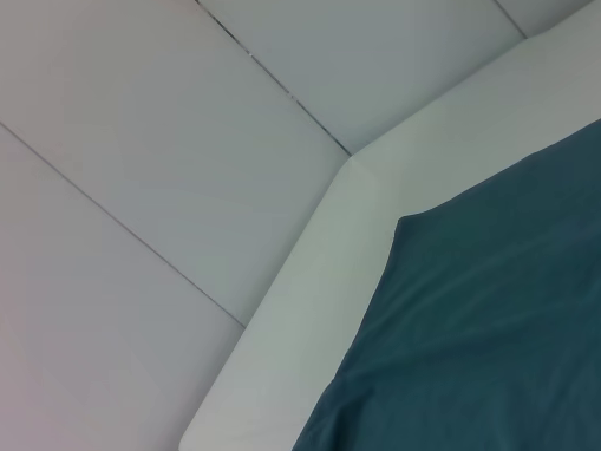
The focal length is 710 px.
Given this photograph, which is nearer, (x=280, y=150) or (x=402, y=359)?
(x=402, y=359)

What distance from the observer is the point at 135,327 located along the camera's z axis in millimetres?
960

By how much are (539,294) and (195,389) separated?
1.941 ft

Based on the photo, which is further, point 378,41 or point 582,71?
point 378,41

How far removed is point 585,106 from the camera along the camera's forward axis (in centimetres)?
67.8

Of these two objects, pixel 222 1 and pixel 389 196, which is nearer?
pixel 389 196

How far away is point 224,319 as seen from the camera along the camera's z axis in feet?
3.422

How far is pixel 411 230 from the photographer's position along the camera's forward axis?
0.774 metres

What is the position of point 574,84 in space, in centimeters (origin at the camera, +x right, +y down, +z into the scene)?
(28.1, -14.5, 73.1)

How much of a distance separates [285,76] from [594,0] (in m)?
0.495

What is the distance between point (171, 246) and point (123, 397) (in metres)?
0.218

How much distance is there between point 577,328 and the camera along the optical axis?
17.96 inches

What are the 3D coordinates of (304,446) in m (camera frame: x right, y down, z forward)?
(0.003, 0.182, 0.585)

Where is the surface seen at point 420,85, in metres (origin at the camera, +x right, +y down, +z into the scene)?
(0.181, -0.210, 1.072)

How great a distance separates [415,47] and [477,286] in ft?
1.729

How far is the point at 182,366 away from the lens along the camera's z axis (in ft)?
3.228

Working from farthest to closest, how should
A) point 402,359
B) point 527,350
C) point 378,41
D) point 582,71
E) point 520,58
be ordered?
point 378,41 > point 520,58 > point 582,71 > point 402,359 > point 527,350

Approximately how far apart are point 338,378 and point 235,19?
0.673m

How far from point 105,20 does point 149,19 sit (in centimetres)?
6.8

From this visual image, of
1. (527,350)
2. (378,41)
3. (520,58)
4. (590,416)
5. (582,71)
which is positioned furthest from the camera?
(378,41)

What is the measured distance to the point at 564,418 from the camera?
0.410 meters

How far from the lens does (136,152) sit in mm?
1022

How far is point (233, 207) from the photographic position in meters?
1.099
